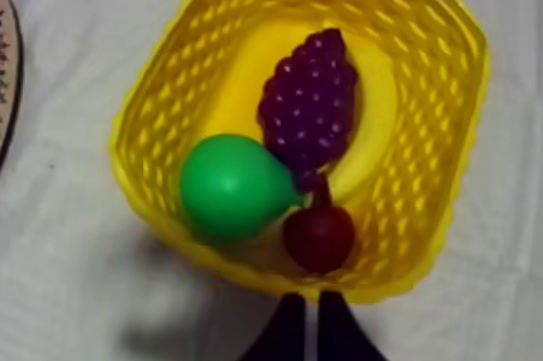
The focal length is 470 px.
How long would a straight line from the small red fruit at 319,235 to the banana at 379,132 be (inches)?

3.3 in.

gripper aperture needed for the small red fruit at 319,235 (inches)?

1.8 in.

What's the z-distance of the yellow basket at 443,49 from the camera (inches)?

11.8 in.

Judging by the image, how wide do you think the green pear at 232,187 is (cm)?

6.5 cm.

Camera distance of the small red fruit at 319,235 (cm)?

28.7 cm.

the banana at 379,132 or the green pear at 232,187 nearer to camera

The green pear.

